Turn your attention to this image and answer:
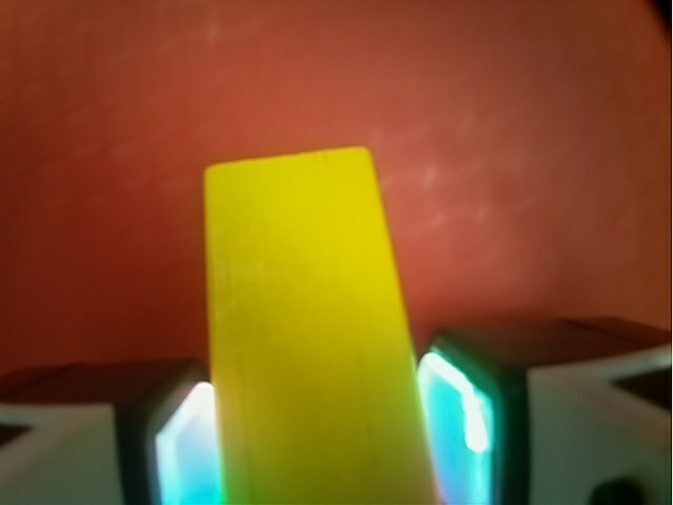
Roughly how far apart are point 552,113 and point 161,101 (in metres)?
0.088

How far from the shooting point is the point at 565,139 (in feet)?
0.245

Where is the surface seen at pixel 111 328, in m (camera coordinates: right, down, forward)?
(-0.048, 0.016, 0.078)

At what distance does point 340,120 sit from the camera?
2.96 inches

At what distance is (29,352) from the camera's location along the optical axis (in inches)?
3.07

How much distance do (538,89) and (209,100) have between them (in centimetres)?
7.4

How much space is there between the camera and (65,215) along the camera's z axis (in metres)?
0.077

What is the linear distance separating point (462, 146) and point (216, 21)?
0.201 feet

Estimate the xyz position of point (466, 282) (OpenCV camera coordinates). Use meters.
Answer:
(0.033, 0.006, 0.077)

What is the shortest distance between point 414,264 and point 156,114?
6.7cm

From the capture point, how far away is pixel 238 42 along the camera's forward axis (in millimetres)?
74

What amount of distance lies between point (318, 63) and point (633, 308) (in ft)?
0.310

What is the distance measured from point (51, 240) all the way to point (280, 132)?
59 mm

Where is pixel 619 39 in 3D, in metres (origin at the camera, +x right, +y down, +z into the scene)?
(0.073, -0.053, 0.074)

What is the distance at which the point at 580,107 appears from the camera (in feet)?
0.244

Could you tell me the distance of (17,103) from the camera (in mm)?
75

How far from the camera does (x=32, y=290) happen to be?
7.8 cm

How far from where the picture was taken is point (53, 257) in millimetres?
77
